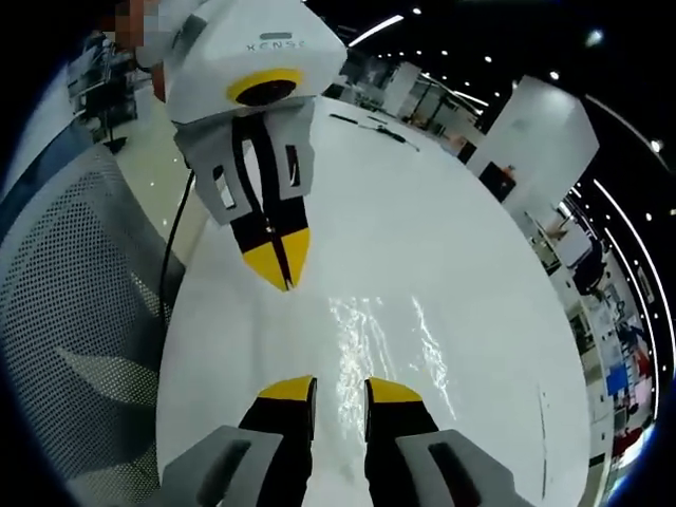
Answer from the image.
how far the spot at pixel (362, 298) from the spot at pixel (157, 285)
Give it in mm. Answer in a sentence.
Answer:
My estimate is 229mm.
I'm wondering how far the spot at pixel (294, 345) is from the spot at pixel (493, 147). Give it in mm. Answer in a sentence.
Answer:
I'd say 2972mm.
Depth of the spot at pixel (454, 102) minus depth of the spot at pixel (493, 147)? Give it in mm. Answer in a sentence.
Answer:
The spot at pixel (454, 102) sits 1633mm further back.
